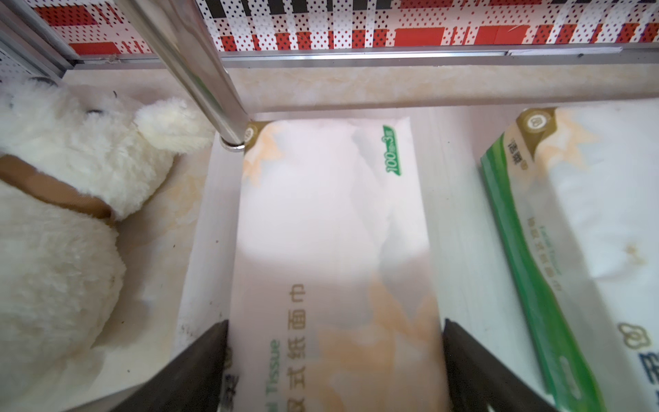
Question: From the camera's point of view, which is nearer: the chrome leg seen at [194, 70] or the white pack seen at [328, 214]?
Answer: white pack

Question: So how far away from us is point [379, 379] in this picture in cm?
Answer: 7.7

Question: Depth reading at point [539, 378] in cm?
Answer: 12.3

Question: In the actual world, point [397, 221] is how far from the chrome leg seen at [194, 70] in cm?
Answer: 12.9

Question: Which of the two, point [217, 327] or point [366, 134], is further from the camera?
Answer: point [366, 134]

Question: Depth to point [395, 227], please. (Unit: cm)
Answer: 9.7

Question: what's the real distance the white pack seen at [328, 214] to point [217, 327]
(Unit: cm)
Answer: 6.1

